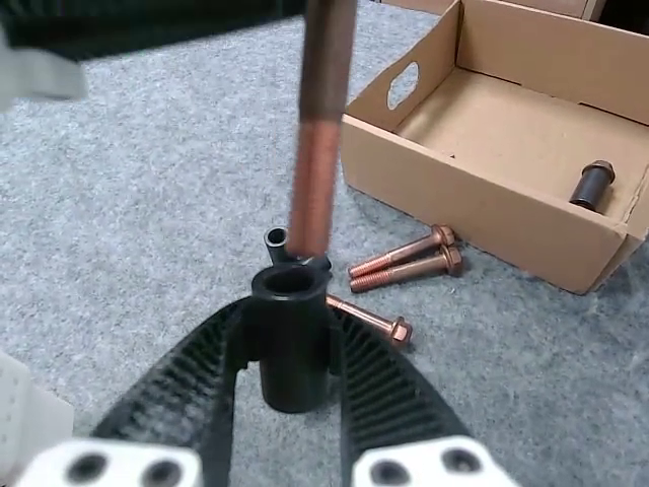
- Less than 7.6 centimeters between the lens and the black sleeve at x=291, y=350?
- No.
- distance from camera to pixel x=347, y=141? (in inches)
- 12.0 inches.
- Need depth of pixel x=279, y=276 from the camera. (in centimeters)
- 13.0 centimeters.
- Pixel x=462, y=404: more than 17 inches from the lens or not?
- No.
